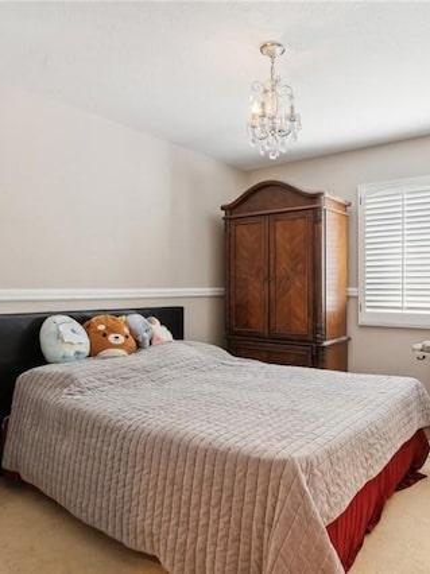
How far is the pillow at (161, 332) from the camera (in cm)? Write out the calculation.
Edge pixels: (152, 316), (156, 344)
True span ≈ 22.0 cm
Apparent span = √((156 − 152)² + (344 − 316)²) = 28 px
Focal length ≈ 440 px
Distance from the camera = focal length × true span ÷ apparent span = 440 × 22.0 ÷ 28 = 345.7 cm
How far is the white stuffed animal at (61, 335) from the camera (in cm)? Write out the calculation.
Edge pixels: (39, 339), (89, 339)
True span ≈ 31.9 cm
Apparent span = 89 − 39 = 50 px
Distance from the camera = focal length × true span ÷ apparent span = 440 × 31.9 ÷ 50 = 280.7 cm
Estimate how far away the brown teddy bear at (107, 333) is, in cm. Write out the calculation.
Edge pixels: (87, 335), (133, 335)
True span ≈ 31.2 cm
Apparent span = 133 − 87 = 46 px
Distance from the camera = focal length × true span ÷ apparent span = 440 × 31.2 ÷ 46 = 298.4 cm
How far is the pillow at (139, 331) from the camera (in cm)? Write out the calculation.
Edge pixels: (132, 313), (148, 347)
True span ≈ 27.1 cm
Apparent span = √((148 − 132)² + (347 − 313)²) = 38 px
Distance from the camera = focal length × true span ÷ apparent span = 440 × 27.1 ÷ 38 = 313.8 cm
